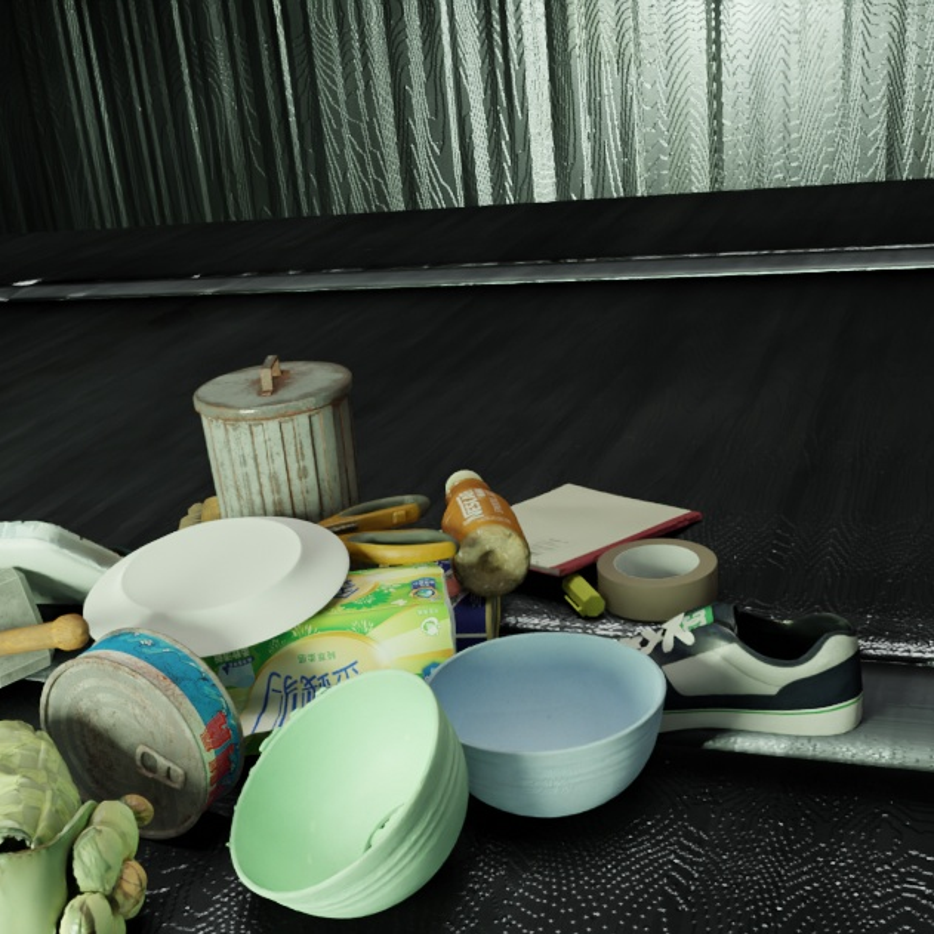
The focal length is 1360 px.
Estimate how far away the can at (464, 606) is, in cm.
105.4
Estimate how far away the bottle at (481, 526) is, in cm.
106.0
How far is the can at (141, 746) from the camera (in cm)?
86.2
